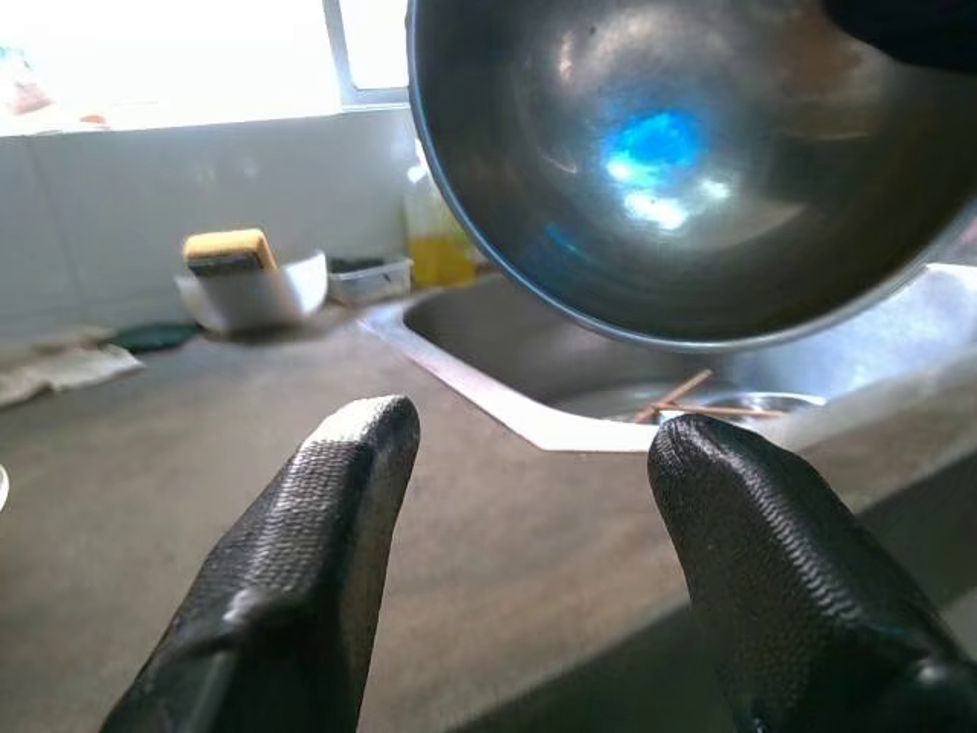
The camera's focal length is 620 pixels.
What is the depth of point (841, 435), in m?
0.259
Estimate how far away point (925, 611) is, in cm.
5.7
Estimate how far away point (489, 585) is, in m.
0.199
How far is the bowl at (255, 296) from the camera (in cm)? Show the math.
Physical size ~ 12.7 cm
Opposite edges: (187, 308), (327, 284)
Apparent size = sqrt((327 - 187)**2 + (308 - 284)**2) = 142 px
Distance from the camera = focal length * physical size / apparent size = 620 * 12.7 / 142 = 55.5 cm
